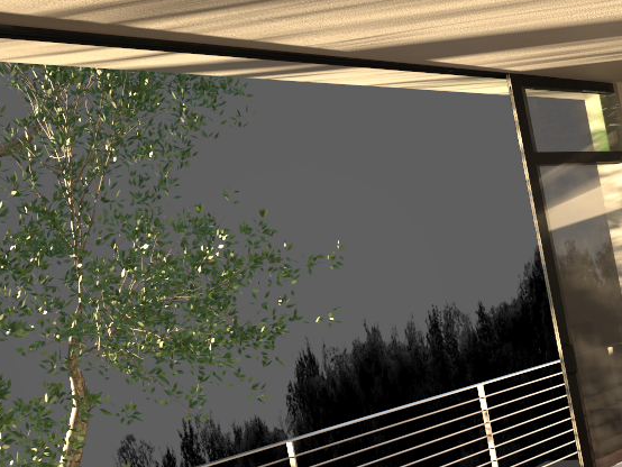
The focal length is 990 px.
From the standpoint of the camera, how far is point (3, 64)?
24.0 feet

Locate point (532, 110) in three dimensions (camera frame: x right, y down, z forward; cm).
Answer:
(122, -68, 541)

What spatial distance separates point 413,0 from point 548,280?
7.66 ft

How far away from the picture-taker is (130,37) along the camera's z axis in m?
3.71

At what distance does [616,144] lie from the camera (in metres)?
5.96

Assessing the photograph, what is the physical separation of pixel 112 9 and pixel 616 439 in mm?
3662

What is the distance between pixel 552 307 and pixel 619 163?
125 centimetres

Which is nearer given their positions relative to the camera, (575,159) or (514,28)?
(514,28)

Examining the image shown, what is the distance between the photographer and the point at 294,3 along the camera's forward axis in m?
3.28

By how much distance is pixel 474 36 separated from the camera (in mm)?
4082

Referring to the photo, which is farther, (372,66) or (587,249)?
(587,249)

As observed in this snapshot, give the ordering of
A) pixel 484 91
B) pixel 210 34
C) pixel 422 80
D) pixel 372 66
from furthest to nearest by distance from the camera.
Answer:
pixel 484 91 → pixel 422 80 → pixel 372 66 → pixel 210 34

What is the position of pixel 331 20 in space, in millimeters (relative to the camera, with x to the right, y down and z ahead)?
(79, -757, 3596)

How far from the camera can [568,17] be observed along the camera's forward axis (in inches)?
148

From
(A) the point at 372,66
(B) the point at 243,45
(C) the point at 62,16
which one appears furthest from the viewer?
(A) the point at 372,66

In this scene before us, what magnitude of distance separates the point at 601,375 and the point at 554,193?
105 centimetres

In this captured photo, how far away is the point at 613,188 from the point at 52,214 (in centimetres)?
483

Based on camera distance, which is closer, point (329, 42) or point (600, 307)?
point (329, 42)

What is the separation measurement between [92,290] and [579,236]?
3.49 meters

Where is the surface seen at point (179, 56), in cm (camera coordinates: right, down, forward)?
(-54, -73, 426)

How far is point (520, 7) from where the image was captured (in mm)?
3518

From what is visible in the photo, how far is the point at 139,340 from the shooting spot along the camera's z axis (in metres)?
7.55

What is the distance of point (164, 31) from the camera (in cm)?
365
